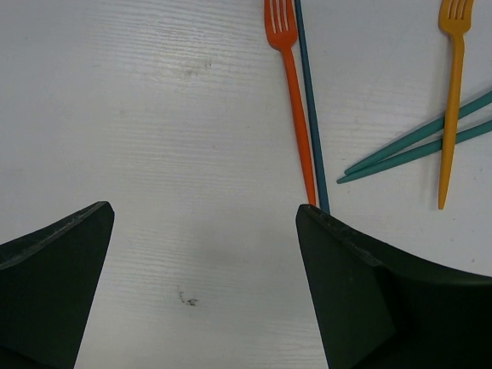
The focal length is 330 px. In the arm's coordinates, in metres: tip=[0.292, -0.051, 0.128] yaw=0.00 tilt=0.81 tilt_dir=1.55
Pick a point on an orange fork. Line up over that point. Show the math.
Orange fork: at (281, 31)
Where the gripper would land: (207, 183)
Error right in the image ≈ 0.055 m
Error up in the image ≈ 0.114 m
Image right, in the arm's axes = (cos(yaw), sin(yaw)) = (cos(0.00), sin(0.00)) = (1.000, 0.000)
Image up, in the arm's axes = (-sin(yaw), cos(yaw)) = (0.000, 1.000)
Move = error right × image right + error up × image up = 0.055 × (1.000, 0.000) + 0.114 × (0.000, 1.000) = (0.055, 0.114) m
Goal = tip + move = (0.292, -0.051) + (0.055, 0.114) = (0.347, 0.063) m
Distance to move = √(0.055² + 0.114²) = 0.127 m
Lined up before moving (within 0.02 m)? 0.127 ≥ 0.02, so no
